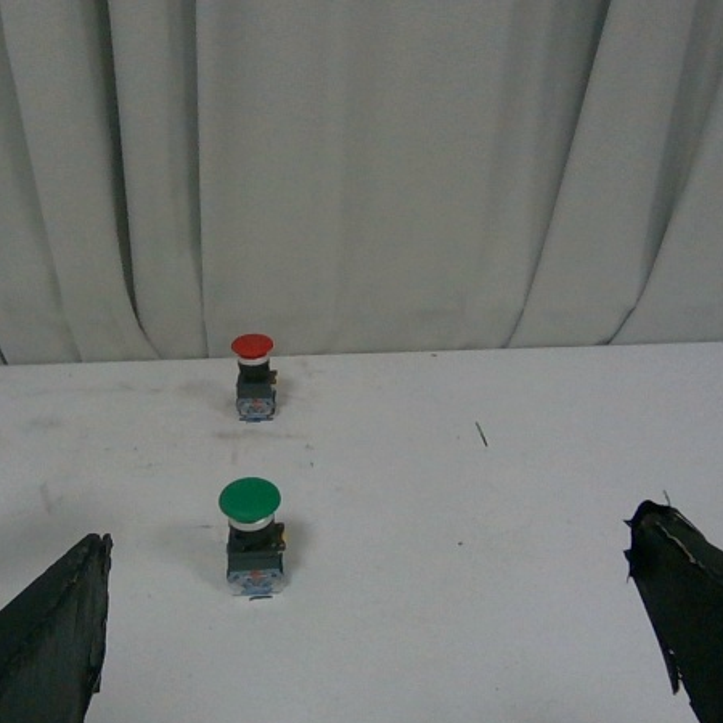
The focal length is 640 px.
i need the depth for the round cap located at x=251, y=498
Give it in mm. 395 millimetres.
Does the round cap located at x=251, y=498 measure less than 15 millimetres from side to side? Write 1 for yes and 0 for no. 0
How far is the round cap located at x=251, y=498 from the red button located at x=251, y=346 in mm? 215 millimetres.
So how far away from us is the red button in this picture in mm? 580 millimetres.
